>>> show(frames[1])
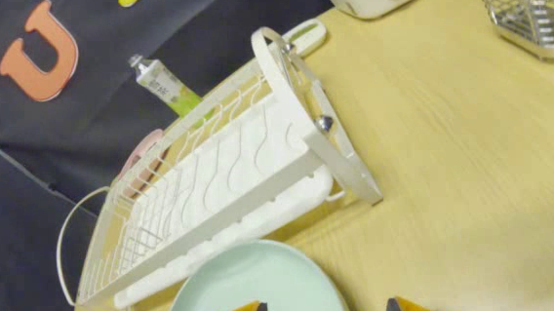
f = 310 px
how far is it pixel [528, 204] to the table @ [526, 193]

0.009 m

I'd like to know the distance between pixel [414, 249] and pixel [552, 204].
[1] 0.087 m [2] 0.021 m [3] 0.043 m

[1]

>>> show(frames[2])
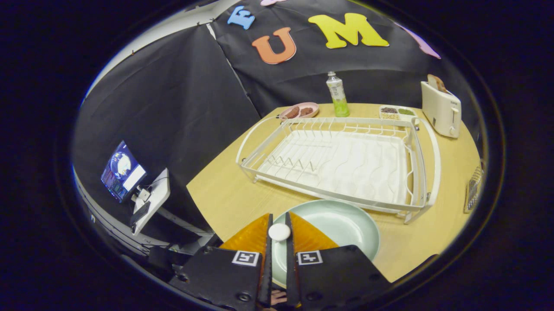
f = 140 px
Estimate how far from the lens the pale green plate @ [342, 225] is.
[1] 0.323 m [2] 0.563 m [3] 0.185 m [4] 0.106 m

[3]

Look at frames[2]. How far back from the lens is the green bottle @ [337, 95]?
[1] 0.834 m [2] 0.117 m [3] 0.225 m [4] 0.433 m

[4]

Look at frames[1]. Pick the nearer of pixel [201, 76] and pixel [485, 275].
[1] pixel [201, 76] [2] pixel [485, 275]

[2]

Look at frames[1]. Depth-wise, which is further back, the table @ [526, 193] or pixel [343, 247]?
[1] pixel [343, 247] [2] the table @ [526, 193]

[1]

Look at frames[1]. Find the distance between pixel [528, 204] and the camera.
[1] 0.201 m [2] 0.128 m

[2]

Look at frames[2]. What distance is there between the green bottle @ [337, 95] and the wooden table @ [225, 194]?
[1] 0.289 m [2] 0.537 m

[2]

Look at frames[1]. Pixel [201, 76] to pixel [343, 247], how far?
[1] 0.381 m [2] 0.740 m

[2]

